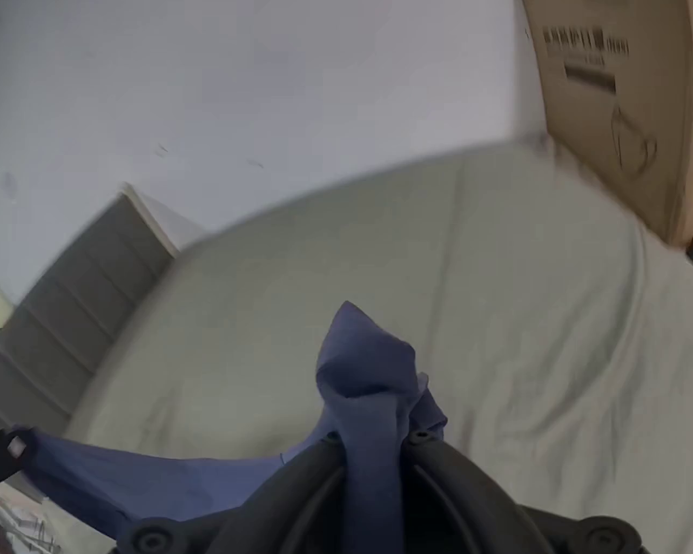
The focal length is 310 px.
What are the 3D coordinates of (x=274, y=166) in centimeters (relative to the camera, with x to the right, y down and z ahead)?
(-24.9, -37.6, 98.6)

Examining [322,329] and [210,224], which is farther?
[210,224]

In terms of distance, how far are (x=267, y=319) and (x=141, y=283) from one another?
2.736 feet

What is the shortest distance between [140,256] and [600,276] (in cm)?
140.9

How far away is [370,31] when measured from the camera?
26.43 inches

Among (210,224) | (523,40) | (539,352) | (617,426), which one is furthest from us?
(210,224)

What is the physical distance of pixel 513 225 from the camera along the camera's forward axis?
47.7cm

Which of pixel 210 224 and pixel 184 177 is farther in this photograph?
pixel 210 224

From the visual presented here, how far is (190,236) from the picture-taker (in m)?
1.235

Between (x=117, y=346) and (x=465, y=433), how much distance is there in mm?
1059

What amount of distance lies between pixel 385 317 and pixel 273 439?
0.764 feet

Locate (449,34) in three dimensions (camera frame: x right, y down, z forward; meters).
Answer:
(0.261, -0.670, 0.637)

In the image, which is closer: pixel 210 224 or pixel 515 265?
pixel 515 265

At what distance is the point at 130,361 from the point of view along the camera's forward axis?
70.1 centimetres

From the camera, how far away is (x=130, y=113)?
88.6cm

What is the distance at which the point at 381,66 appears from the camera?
0.734 m

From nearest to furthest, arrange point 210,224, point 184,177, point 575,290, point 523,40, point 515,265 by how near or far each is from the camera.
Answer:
1. point 575,290
2. point 515,265
3. point 523,40
4. point 184,177
5. point 210,224

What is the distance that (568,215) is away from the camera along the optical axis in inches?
17.27

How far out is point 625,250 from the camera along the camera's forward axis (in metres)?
0.331

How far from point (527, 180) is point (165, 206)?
4.268 ft

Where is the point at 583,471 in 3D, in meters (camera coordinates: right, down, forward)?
(0.212, 0.177, 0.183)

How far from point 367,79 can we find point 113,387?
3.611 feet

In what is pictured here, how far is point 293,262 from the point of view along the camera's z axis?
0.688 metres
